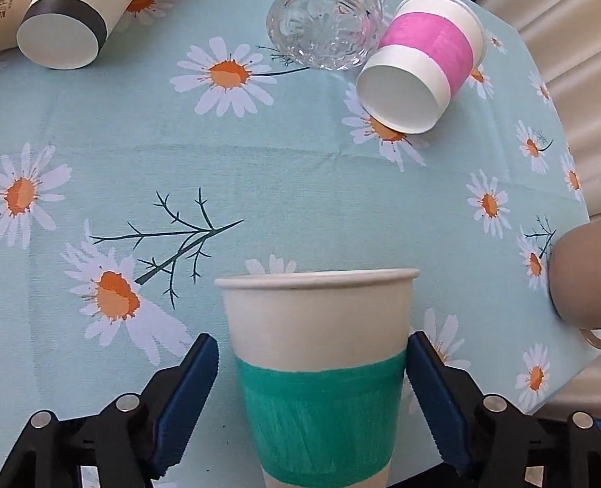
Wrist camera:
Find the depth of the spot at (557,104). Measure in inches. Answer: 26.6
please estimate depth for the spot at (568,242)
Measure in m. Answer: 0.217
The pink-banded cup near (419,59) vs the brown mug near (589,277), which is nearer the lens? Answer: pink-banded cup
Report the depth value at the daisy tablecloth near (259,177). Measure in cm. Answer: 16.6
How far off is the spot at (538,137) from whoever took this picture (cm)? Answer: 29.2
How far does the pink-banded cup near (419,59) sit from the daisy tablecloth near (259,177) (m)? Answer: 0.111
